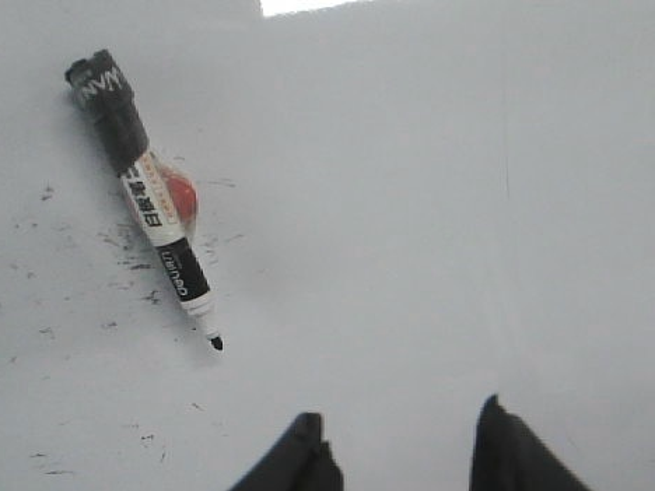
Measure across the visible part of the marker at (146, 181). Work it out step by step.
True size ≈ 12.2 cm
Edges: (86, 59), (215, 319)
Size in the image = √((215 − 86)² + (319 − 59)²) = 290 px
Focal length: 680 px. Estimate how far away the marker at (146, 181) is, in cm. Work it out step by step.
Depth = focal length × true size ÷ size in the image = 680 × 12.2 ÷ 290 = 28.6 cm
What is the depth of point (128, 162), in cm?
28.9
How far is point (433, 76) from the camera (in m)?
0.335
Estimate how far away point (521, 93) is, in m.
0.349
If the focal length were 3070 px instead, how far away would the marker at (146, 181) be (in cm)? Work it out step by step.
Depth = focal length × true size ÷ size in the image = 3070 × 12.2 ÷ 290 = 129.2 cm
